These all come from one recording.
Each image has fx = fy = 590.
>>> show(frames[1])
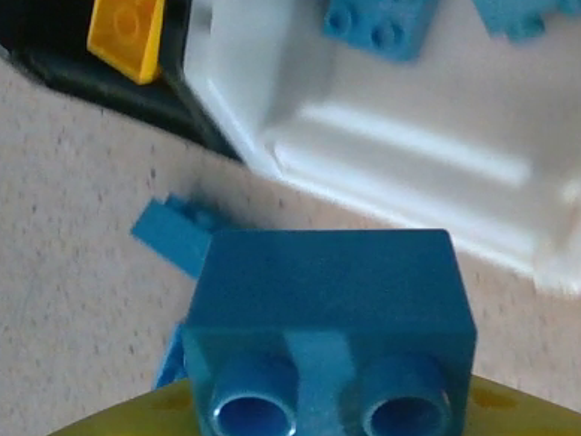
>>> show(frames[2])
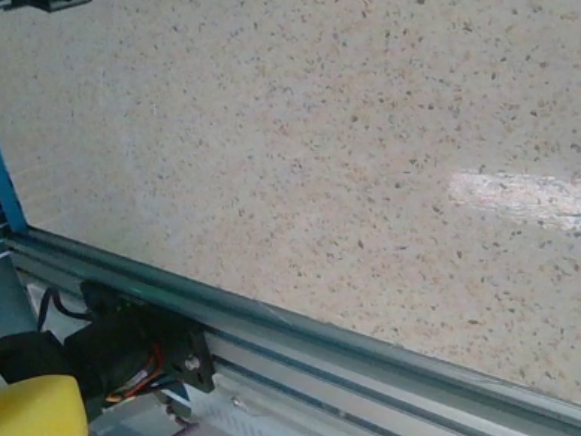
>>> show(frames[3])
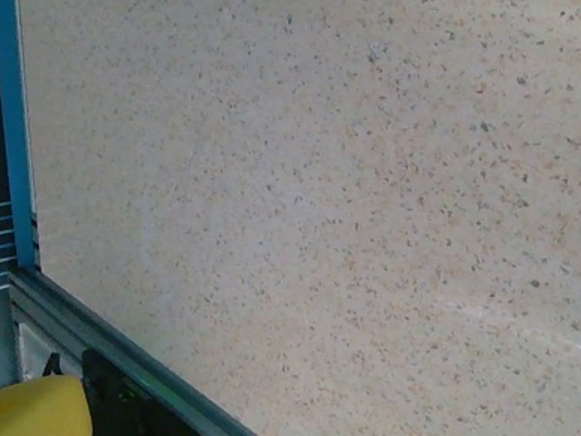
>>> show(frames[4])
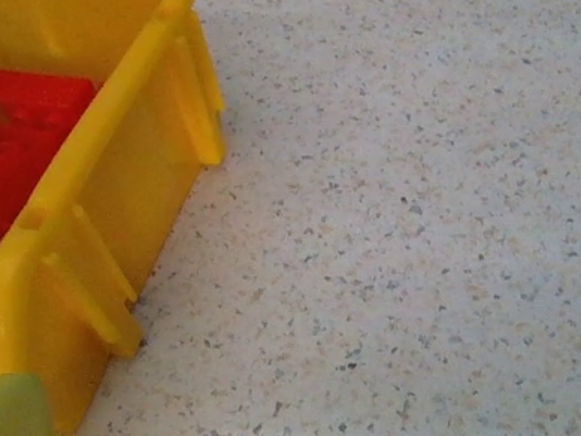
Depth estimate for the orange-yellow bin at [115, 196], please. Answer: It's 18.8 cm away.
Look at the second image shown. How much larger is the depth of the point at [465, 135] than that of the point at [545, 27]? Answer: The point at [465, 135] is farther by 4.3 cm.
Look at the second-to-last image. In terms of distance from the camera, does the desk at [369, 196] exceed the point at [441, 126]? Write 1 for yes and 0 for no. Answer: 1
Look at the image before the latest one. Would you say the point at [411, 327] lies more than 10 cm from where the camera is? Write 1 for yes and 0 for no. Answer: 1
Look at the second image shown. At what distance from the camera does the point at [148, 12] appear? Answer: 37.3 cm, roughly.
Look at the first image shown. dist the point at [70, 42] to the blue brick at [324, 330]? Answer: ~21.5 cm
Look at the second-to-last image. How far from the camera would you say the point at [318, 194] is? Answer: Around 34.6 cm.
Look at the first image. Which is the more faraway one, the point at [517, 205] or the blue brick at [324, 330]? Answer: The point at [517, 205], it's more distant.
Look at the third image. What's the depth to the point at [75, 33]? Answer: Its depth is about 52.3 cm.
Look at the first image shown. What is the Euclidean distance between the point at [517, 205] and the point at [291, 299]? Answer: I get 12.2 cm.
